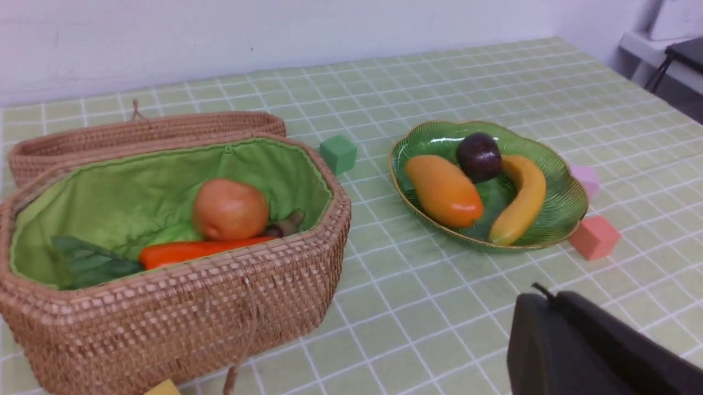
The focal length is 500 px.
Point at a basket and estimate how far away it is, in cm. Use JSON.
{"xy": [172, 322], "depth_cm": 35.4}
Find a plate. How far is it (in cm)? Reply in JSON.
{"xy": [435, 137], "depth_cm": 68.9}
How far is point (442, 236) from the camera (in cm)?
60.1
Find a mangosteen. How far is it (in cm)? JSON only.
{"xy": [479, 161], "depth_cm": 62.2}
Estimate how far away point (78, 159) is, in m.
0.416
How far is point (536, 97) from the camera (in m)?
0.885
